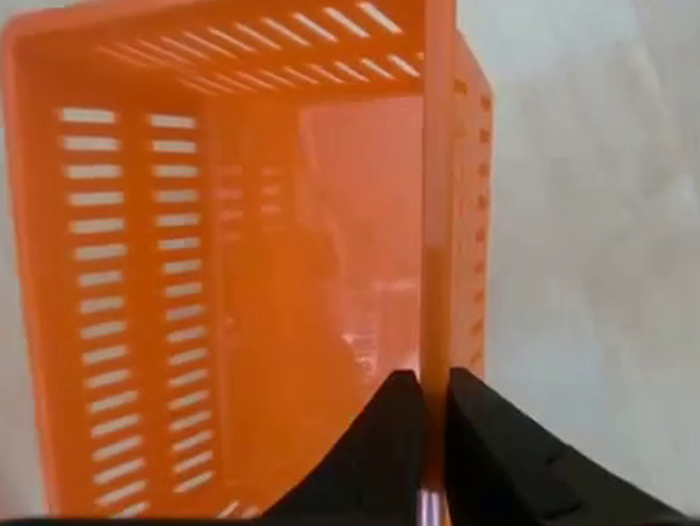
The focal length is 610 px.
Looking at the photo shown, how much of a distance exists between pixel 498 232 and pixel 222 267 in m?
0.096

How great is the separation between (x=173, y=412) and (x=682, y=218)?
182mm

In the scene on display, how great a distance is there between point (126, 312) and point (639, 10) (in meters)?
0.190

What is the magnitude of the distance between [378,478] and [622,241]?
0.583 ft

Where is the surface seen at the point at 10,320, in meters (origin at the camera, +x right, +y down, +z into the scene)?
(-0.128, 0.022, 0.230)

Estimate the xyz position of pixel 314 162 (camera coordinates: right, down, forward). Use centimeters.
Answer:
(-1.0, -2.9, 17.6)

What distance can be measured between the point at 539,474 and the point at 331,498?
0.023 m

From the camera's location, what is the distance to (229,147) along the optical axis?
0.185 metres

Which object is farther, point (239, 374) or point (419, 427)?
point (239, 374)

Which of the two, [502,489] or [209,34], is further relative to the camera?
[209,34]

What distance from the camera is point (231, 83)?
16.6 centimetres

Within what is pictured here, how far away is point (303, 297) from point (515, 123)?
3.80 inches

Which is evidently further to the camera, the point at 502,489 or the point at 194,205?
the point at 194,205

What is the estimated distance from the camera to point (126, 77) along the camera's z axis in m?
0.161

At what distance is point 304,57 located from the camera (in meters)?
0.143

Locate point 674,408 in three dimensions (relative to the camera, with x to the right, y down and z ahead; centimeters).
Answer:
(12.0, 5.4, 21.8)

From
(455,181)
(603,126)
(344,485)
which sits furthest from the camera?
(603,126)

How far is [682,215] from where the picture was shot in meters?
0.211

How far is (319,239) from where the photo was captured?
178mm

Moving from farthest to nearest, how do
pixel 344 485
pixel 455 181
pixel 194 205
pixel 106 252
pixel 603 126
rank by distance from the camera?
pixel 603 126, pixel 194 205, pixel 106 252, pixel 455 181, pixel 344 485

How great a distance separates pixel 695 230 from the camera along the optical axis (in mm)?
211

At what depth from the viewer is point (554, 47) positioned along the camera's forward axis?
20.8 cm

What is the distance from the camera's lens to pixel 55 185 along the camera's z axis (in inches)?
5.87
